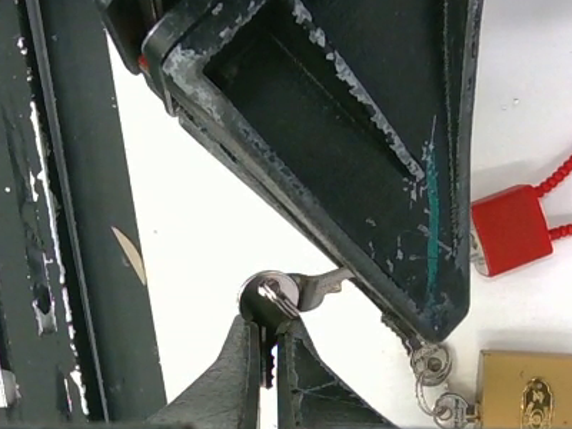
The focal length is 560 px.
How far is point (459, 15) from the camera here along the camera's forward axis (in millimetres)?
116

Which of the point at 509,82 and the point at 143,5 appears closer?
the point at 143,5

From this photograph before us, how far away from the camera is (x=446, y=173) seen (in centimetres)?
12.3

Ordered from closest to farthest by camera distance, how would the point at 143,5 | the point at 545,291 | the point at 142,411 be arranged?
the point at 143,5 < the point at 545,291 < the point at 142,411

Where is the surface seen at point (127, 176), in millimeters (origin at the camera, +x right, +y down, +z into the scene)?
(-82, -19, 292)

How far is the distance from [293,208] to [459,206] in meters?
0.038

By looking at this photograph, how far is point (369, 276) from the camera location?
0.120 meters

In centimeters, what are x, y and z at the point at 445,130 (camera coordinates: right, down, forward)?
(3.4, -1.8, 12.2)

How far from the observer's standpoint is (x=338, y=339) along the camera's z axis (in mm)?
274

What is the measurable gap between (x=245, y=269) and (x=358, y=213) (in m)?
0.169

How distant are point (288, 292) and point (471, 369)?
0.557 feet

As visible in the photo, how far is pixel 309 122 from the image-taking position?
0.114 metres

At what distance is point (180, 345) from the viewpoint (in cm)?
28.7

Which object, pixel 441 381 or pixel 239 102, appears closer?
pixel 239 102

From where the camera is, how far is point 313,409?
8.2 centimetres

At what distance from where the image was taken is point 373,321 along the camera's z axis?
0.891 ft

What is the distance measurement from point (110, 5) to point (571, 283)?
24.0cm

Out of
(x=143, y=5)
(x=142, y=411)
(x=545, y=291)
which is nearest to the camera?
(x=143, y=5)

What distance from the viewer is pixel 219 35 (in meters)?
0.096

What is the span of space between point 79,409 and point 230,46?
258mm

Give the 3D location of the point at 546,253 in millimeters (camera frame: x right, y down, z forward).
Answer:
(115, 18, 245)

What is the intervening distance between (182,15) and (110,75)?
0.707 feet

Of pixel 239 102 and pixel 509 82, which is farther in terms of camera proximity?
pixel 509 82
